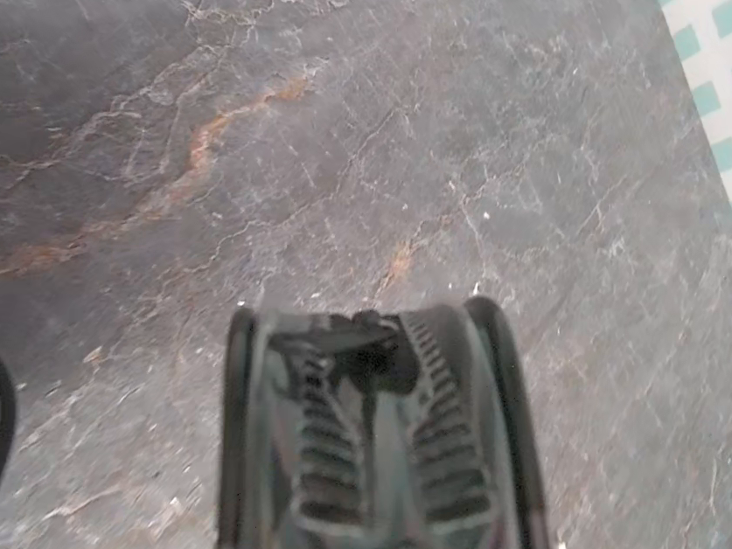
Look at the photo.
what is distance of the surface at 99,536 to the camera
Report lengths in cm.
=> 21.3 cm.
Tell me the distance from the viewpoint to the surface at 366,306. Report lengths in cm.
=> 29.3 cm.
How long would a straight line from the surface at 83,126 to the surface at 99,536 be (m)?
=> 0.146 m.
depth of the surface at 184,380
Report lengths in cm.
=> 24.0 cm.
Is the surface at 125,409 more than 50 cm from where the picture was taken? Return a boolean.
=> False
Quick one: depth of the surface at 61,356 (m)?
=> 0.219 m.
